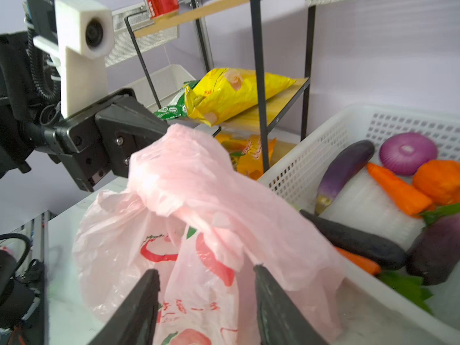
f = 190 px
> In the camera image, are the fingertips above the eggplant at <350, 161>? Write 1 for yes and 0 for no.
0.
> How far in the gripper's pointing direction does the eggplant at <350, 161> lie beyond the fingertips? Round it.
Roughly 0.29 m.
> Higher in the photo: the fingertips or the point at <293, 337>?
The fingertips.
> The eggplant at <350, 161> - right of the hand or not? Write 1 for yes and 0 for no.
1
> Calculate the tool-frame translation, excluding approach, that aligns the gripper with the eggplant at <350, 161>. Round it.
Right by 0.30 m / down by 0.08 m.
